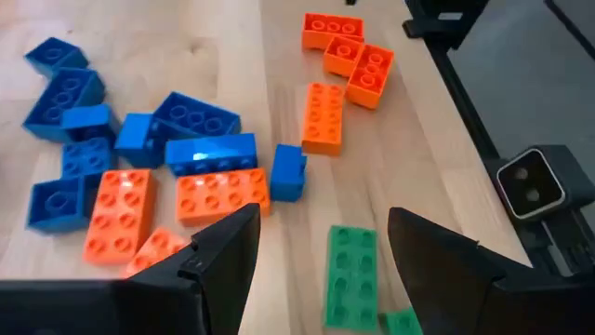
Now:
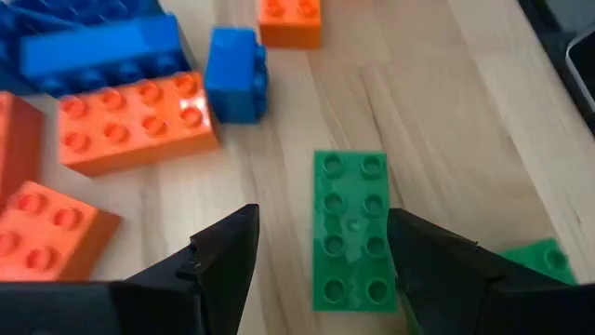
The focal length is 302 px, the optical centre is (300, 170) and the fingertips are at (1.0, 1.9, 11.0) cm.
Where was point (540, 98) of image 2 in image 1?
[482, 202]
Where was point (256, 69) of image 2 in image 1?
[300, 171]
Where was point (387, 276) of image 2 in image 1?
[372, 308]
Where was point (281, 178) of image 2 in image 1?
[307, 239]
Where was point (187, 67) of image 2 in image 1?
[256, 164]
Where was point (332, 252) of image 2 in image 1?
[339, 288]
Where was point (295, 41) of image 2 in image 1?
[323, 150]
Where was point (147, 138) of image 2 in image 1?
[230, 207]
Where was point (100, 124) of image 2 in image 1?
[203, 195]
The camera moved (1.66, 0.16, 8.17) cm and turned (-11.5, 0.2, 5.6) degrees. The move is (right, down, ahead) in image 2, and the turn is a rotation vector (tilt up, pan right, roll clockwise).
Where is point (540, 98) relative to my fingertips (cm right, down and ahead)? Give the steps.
Same point in image 1: (482, 202)
Lens distortion: small
Corrected for the turn = (482, 202) rotated by (11.5, -0.2, -5.6) degrees = (481, 123)
Parallax in x = 481 − 540 = -59 px
Pixels from centre = 481 − 300 = 181 px
Depth = (focal length × move right − pixels from centre × move ahead) / parallax = (302 × 1.66 − 181 × 8.17) / (-59) = (501.32 − 1478.77) / (-59) = -977.45 / (-59) = 16.6 cm
Right of the camera ≈ 13.4 cm
Down from the camera ≈ -4.0 cm
Offset = (right, down, depth) − fingertips = (13.4, -4.0, 16.6) − (1.0, 1.9, 11.0) = (12.4, -5.9, 5.6) cm
Is that point where the fingertips would close? no
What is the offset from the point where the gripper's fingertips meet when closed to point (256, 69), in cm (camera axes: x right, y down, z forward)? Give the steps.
Same point in image 1: (300, 171)
Lens distortion: small
Corrected for the turn = (300, 171) rotated by (11.5, -0.2, -5.6) degrees = (296, 110)
Parallax in y = 110 − 69 = 41 px
Pixels from centre = 110 − 170 = -60 px
Depth = (focal length × move down − pixels from centre × move ahead) / parallax = (302 × 0.16 − (-60) × 8.17) / 41 = (48.32 − (-490.2)) / 41 = 538.52 / 41 = 13.1 cm
Right of the camera = (x − centre x) × depth / focal length = (256 − 300) × 13.1 / 302 = -1.9 cm
Down from the camera = (y − centre y) × depth / focal length = (69 − 170) × 13.1 / 302 = -4.4 cm
Offset = (right, down, depth) − fingertips = (-1.9, -4.4, 13.1) − (1.0, 1.9, 11.0) = (-2.9, -6.3, 2.1) cm
Is that point where the fingertips would close? no
